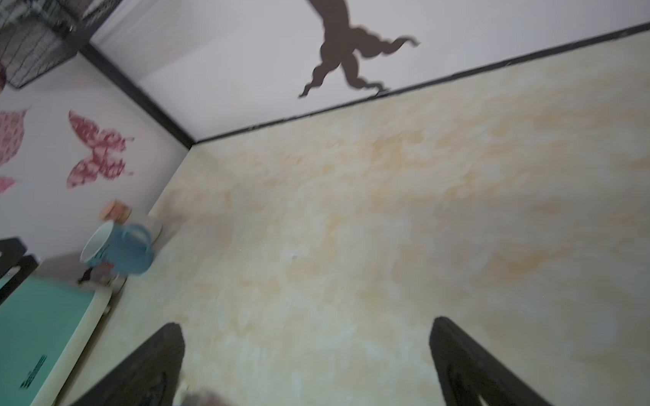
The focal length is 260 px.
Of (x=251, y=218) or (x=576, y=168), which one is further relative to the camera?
(x=251, y=218)

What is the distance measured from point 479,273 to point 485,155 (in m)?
0.142

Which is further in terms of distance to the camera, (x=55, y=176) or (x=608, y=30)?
(x=55, y=176)

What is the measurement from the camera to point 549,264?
0.243 meters

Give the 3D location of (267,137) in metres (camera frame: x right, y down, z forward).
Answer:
(-0.142, -0.150, 0.606)

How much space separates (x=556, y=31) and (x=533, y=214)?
10.60 inches

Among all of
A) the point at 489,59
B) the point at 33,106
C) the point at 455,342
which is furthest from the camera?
the point at 33,106

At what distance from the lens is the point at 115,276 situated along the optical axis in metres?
0.553

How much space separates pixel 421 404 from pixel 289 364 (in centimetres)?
13.9

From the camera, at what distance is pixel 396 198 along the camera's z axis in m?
0.351

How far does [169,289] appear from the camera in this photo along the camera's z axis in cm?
46.7

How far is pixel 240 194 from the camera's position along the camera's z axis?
0.527 m

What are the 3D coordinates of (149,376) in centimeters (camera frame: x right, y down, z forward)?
(-5.3, 4.9, 7.7)

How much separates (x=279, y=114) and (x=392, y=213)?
0.392 meters

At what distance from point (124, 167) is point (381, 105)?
697mm

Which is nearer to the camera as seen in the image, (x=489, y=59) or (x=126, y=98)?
(x=489, y=59)

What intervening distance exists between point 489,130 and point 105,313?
2.467 ft

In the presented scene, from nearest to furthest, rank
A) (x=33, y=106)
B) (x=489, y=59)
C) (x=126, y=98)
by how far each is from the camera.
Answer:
1. (x=489, y=59)
2. (x=33, y=106)
3. (x=126, y=98)

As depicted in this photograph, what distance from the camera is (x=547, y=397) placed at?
20.4cm

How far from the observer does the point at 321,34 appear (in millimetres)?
440

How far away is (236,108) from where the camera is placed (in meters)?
0.625

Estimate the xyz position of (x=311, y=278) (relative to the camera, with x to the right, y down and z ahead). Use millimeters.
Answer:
(-19, 92, 343)

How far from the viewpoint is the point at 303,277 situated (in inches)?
13.79
